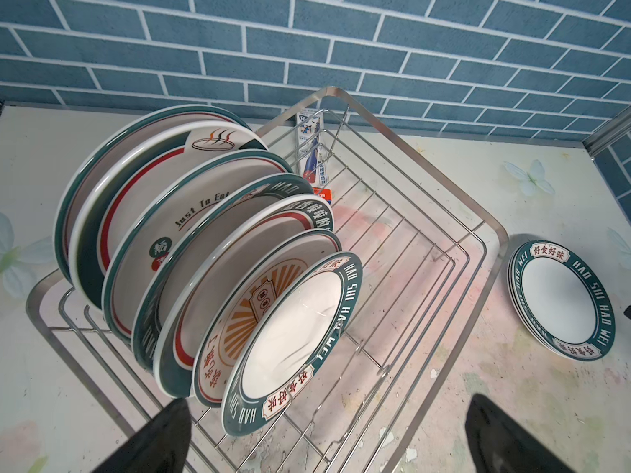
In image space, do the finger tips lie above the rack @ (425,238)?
no
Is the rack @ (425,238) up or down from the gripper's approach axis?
down
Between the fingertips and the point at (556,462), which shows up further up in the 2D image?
the fingertips
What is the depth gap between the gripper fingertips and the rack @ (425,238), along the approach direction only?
roughly 35.6 cm
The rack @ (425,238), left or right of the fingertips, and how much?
right: 16.8 cm
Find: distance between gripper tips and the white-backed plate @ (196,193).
roughly 15.8 cm
